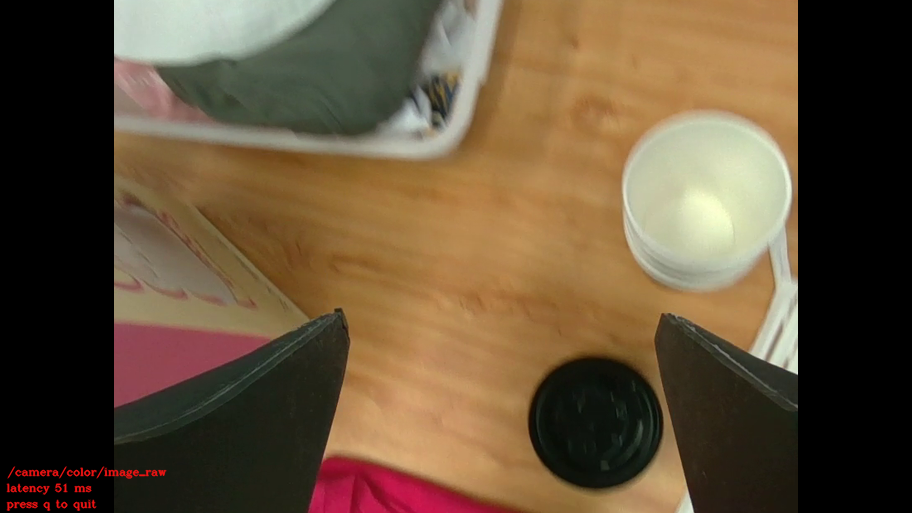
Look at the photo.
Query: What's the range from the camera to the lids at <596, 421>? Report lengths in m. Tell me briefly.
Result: About 0.363 m from the camera.
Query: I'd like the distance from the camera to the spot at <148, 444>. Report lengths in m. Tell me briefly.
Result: I'd estimate 0.071 m.
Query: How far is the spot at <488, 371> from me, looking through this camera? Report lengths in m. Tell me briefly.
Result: Approximately 0.435 m.
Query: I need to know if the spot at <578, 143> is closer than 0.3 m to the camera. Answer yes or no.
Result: no
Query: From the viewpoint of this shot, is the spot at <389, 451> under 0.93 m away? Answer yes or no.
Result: yes
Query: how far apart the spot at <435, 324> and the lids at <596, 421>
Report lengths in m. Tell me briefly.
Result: I'd say 0.159 m.
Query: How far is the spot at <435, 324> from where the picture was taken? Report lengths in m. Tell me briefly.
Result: I'd say 0.457 m.
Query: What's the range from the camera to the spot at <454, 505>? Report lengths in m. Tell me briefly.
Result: Roughly 0.406 m.
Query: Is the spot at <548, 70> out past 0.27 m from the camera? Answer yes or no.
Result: yes
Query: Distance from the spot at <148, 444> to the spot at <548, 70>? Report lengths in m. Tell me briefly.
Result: The distance is about 0.474 m.
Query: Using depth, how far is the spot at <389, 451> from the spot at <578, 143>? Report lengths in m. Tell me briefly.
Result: Around 0.305 m.
